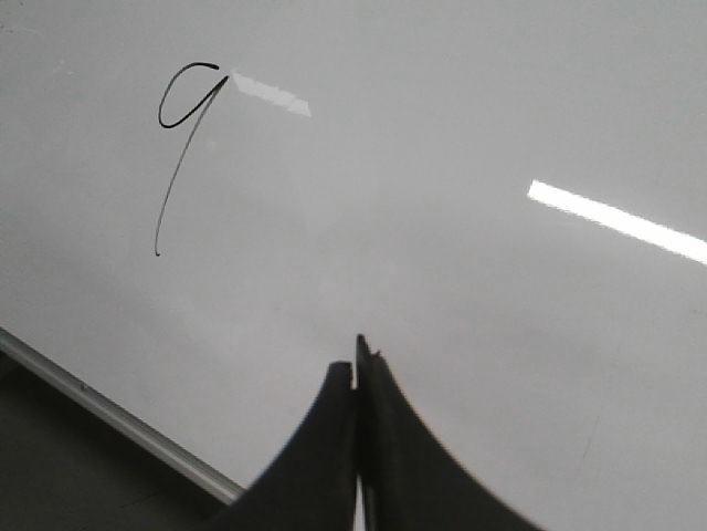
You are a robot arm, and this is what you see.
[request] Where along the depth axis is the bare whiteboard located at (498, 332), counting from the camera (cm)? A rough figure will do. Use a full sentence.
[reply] Looking through the camera, the bare whiteboard located at (498, 332) is about 34 cm away.
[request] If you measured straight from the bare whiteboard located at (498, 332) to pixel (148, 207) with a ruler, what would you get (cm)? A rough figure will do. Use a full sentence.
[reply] The vector from the bare whiteboard located at (498, 332) to pixel (148, 207) has a length of 29 cm.
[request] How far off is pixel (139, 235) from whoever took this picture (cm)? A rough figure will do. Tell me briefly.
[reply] Along the camera's viewing axis, pixel (139, 235) is 44 cm out.
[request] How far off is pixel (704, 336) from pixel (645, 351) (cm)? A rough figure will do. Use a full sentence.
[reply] Measured point to point, pixel (645, 351) and pixel (704, 336) are 3 cm apart.
